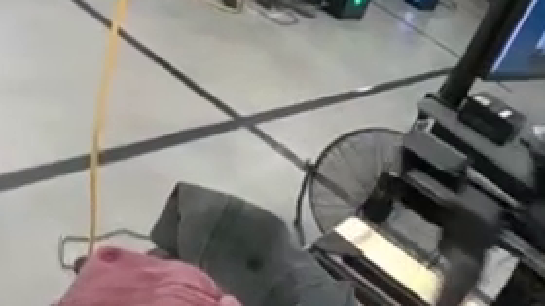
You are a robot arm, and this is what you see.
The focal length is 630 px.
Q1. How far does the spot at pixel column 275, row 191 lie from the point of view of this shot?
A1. 262 centimeters

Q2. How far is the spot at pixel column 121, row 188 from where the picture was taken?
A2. 230 centimeters

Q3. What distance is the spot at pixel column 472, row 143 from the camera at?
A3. 119 centimeters

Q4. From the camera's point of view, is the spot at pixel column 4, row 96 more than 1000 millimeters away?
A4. Yes

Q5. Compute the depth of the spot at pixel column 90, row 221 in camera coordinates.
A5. 208 centimeters

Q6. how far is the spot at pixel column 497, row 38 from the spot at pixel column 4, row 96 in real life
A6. 193 centimeters

